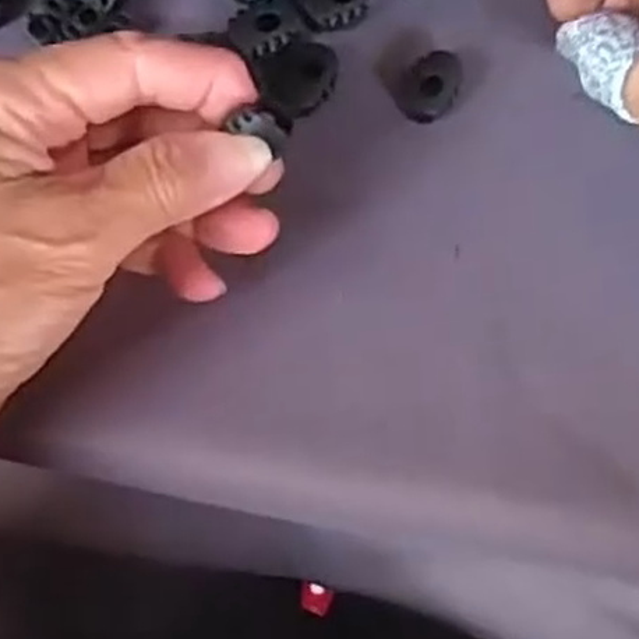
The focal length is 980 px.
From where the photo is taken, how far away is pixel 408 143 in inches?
12.23

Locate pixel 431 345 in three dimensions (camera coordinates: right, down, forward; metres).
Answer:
(0.035, 0.008, 0.306)

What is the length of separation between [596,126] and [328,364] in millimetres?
112

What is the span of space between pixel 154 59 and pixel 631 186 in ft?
0.507

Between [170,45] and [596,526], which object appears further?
[596,526]

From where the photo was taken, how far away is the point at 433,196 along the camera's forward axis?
0.311 metres

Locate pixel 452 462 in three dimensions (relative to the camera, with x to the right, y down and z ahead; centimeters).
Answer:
(4.1, 4.5, 30.7)

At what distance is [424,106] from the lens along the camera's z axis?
1.013 ft

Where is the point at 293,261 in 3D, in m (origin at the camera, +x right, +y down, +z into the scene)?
(-0.008, -0.018, 0.301)

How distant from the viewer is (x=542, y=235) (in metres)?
0.310

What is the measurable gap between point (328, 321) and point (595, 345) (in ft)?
0.273

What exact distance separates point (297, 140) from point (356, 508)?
117 millimetres

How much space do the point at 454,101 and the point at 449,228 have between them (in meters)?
0.040

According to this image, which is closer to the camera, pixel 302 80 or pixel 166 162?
pixel 166 162

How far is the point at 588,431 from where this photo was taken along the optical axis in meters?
0.309

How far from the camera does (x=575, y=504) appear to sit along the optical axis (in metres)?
0.309

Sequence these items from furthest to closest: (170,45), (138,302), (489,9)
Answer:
(489,9), (138,302), (170,45)

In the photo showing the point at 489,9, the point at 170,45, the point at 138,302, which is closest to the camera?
the point at 170,45

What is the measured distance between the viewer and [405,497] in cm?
30.8

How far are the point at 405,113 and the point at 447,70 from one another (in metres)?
0.019

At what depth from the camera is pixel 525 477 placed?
0.308 meters

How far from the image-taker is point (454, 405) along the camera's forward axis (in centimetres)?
30.6
